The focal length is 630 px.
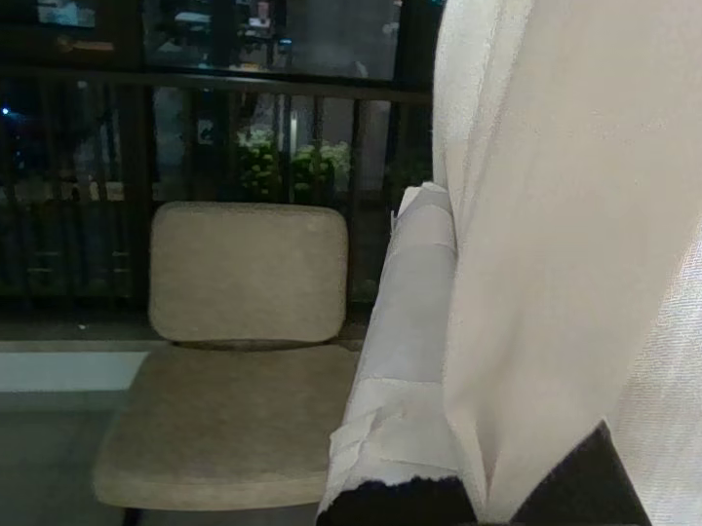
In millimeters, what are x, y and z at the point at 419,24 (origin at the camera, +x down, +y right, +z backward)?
(-644, 186, -1674)

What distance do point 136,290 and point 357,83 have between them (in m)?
0.92

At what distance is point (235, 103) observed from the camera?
174.7cm

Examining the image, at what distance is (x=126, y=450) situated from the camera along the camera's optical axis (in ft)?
4.54

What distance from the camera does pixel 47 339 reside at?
190.4 cm

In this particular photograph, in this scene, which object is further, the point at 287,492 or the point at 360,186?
the point at 360,186

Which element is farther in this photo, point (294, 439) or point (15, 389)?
point (15, 389)

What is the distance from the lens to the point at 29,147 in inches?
69.59

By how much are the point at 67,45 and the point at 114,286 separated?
71.0 centimetres

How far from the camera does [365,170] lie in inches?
73.04

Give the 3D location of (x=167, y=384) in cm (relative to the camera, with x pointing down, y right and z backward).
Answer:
(29.7, -44.6, -159.2)

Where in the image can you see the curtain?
(585, 181)

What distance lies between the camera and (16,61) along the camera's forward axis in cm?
166.4

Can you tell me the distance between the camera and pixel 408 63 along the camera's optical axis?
5.652 ft

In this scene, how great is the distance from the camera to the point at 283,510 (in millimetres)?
1705

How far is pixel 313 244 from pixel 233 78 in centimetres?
49.5

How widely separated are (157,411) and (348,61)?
3.342 ft
